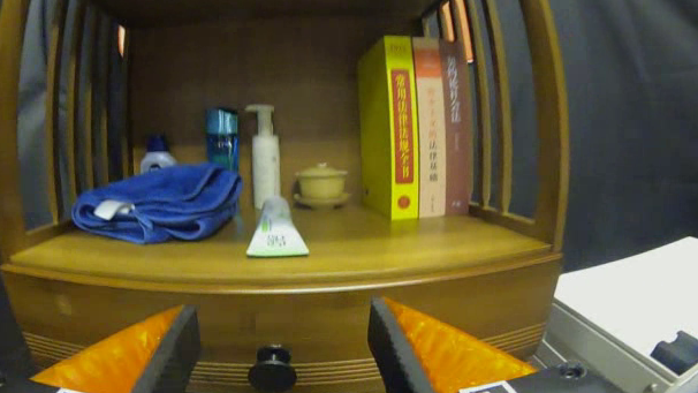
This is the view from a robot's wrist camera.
Point x=199, y=155 is how far from the camera?
=> 625 mm
Say which is more distant from the camera: the black round knob at x=272, y=370 or point x=165, y=152.
=> Point x=165, y=152
How far is it from point x=396, y=282 over to the black round knob at x=272, y=370?
=> 132 mm
